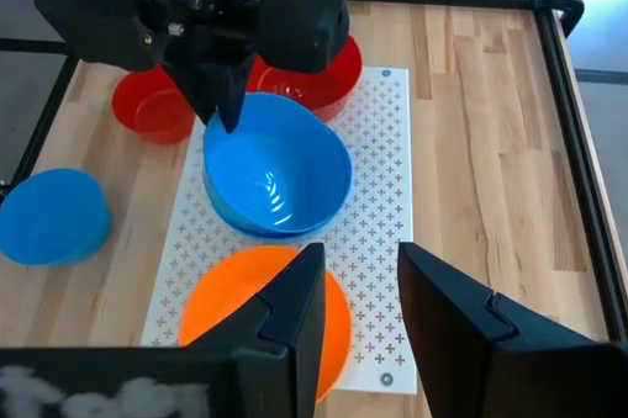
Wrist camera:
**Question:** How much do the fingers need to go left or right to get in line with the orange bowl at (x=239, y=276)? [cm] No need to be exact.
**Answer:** My estimate is 8 cm to the left.

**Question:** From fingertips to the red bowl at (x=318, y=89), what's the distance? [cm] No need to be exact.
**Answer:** Roughly 33 cm.

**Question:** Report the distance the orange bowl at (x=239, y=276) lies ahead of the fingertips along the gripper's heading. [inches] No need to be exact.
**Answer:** It's 7 in.

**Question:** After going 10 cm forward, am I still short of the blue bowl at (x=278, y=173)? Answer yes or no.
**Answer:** Yes

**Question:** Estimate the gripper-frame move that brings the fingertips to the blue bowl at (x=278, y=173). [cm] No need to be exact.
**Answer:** The gripper should go 6 cm to the left, 5 cm down and 25 cm forward.

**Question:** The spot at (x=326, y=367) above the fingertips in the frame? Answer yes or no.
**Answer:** No.

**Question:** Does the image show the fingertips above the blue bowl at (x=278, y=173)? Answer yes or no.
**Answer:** No.

